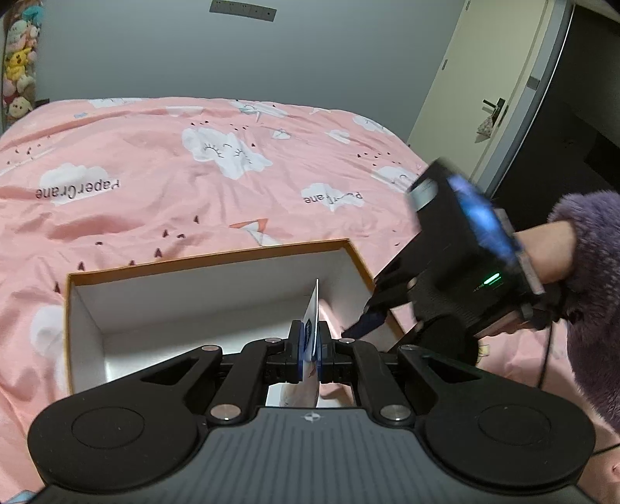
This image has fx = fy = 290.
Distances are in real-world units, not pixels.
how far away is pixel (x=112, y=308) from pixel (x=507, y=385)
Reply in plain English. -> 0.29 m
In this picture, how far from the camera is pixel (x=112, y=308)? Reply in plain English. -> Depth: 0.22 m.
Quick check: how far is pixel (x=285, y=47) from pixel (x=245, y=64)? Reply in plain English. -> They're about 0.25 m apart.
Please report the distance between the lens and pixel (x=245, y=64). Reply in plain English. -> It's roughly 1.33 m from the lens.
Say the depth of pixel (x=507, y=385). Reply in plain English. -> 0.06 m from the camera.
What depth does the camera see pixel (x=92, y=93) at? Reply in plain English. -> It's roughly 1.05 m from the lens.
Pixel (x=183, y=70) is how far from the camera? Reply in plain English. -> Close to 1.21 m.
